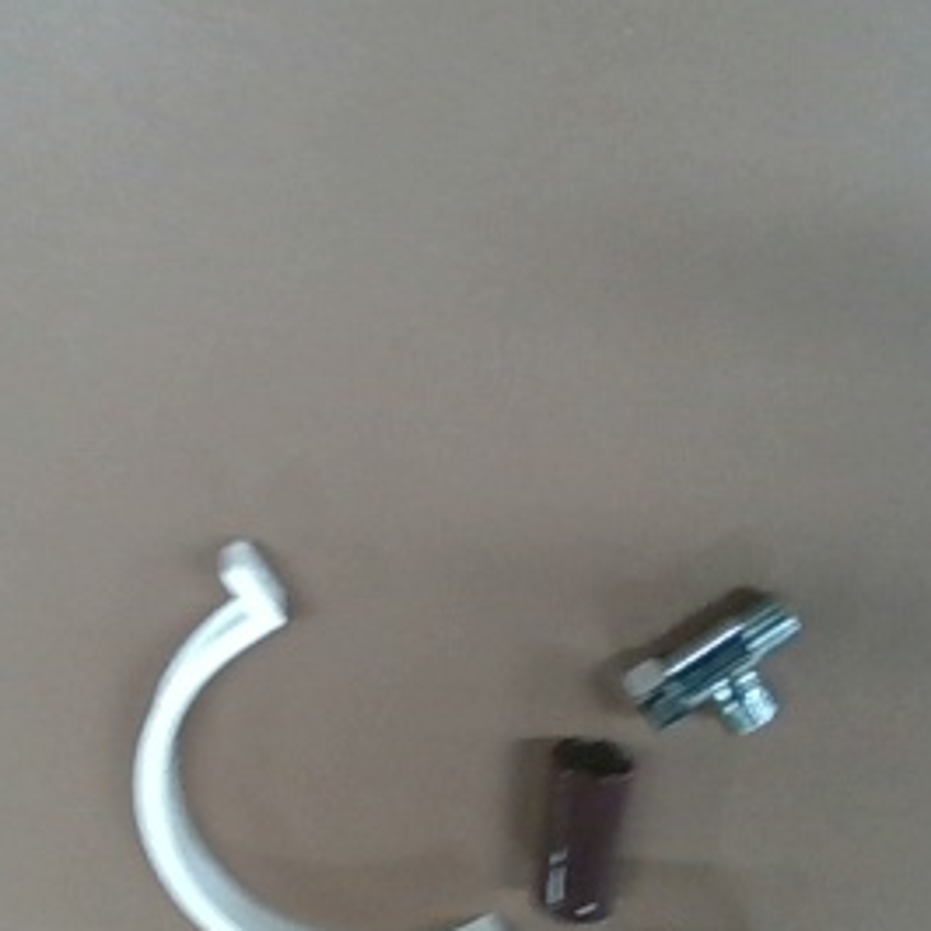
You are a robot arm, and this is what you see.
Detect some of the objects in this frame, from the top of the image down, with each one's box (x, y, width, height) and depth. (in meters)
1. silver metal fitting: [623, 592, 179, 143]; 0.458 m
2. dark brown cylinder: [539, 738, 98, 186]; 0.469 m

